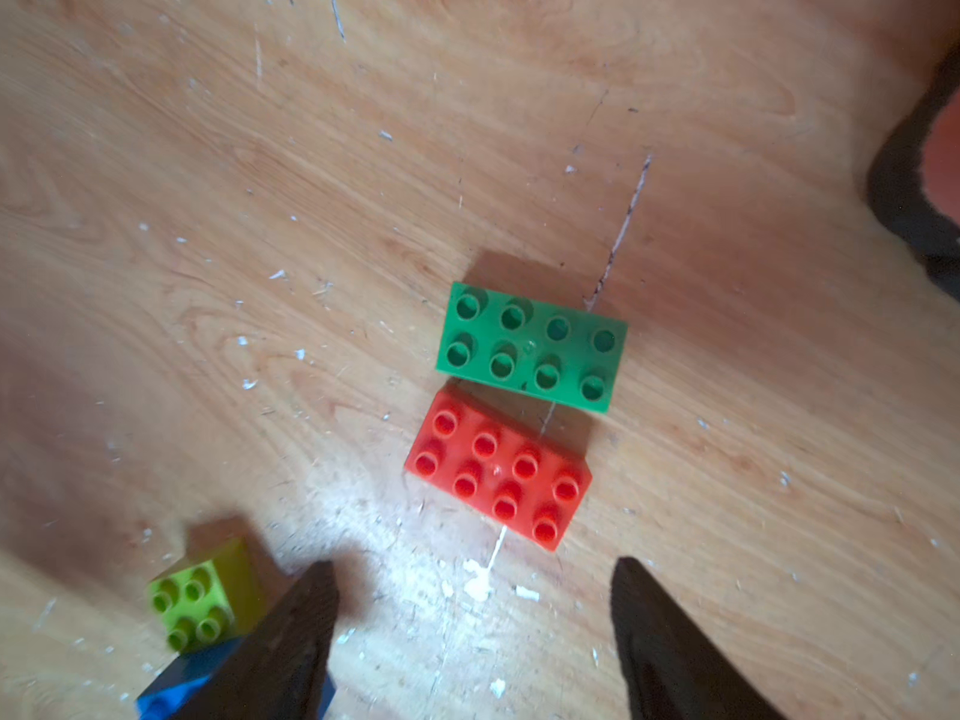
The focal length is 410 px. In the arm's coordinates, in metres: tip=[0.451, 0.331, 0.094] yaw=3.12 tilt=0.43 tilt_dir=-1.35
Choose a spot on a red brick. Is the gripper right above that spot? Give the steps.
Red brick: pixel (498, 479)
Where the gripper would land: (496, 494)
Gap right in the picture ≈ 0.001 m
Gap up in the picture ≈ 0.005 m
Picture right, in the arm's axes = (cos(yaw), sin(yaw)) = (cos(3.12), sin(3.12)) = (-1.000, 0.022)
Picture up, in the arm's axes = (-sin(yaw), cos(yaw)) = (-0.022, -1.000)
Move = gap right * picture right + gap up * picture up = 0.001 * (-1.000, 0.022) + 0.005 * (-0.022, -1.000) = (-0.001, -0.005) m
Target = tip + move = (0.451, 0.331) + (-0.001, -0.005) = (0.450, 0.326) m
Length of the move = sqrt((-0.001)^2 + (-0.005)^2) = 0.005 m
Lined up (within 0.02 m)? 0.005 < 0.02, so yes
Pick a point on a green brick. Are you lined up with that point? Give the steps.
Green brick: pixel (531, 347)
Where the gripper would land: (496, 494)
Gap right in the picture ≈ 0.013 m
Gap up in the picture ≈ 0.050 m
Picture right, in the arm's axes = (cos(yaw), sin(yaw)) = (cos(3.12), sin(3.12)) = (-1.000, 0.022)
Picture up, in the arm's axes = (-sin(yaw), cos(yaw)) = (-0.022, -1.000)
Move = gap right * picture right + gap up * picture up = 0.013 * (-1.000, 0.022) + 0.050 * (-0.022, -1.000) = (-0.014, -0.050) m
Target = tip + move = (0.451, 0.331) + (-0.014, -0.050) = (0.437, 0.281) m
Length of the move = sqrt((-0.014)^2 + (-0.050)^2) = 0.052 m
Lined up (within 0.02 m)? 0.052 >= 0.02, so no
